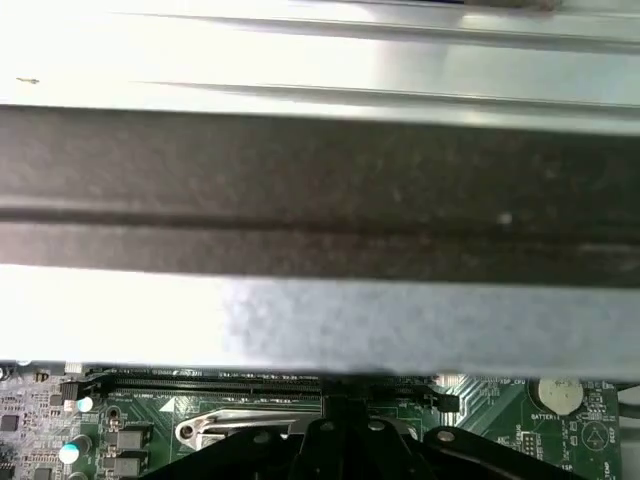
Where along the depth axis is the point at 115,267, counting from the camera?
Answer: Estimated at 2.5 in.
Which has the larger depth value, the point at 335,441 or the point at 184,290?
Answer: The more distant is the point at 335,441.
Find the distance between the point at 454,293 and the camera.
Answer: Maybe 2.5 in.
I want to know how far the point at 39,20 is from the camera.
Answer: Approximately 8.4 in.
How far are the point at 592,390 and the point at 335,441 from each other?
Answer: Around 5.7 in, point to point.
Depth estimate for the point at 592,390, please.
Answer: Close to 6.9 in.
From where this photo was taken, how far away is the point at 21,438?
Answer: I'd say 6.5 in.
